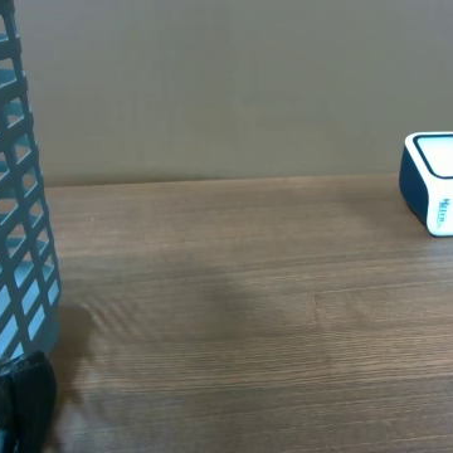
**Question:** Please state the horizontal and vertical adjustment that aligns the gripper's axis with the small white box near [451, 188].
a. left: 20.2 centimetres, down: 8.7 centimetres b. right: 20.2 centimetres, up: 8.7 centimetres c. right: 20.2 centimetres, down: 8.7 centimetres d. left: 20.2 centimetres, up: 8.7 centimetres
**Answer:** c

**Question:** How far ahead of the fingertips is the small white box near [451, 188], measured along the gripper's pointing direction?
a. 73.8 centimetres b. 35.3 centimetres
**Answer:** b

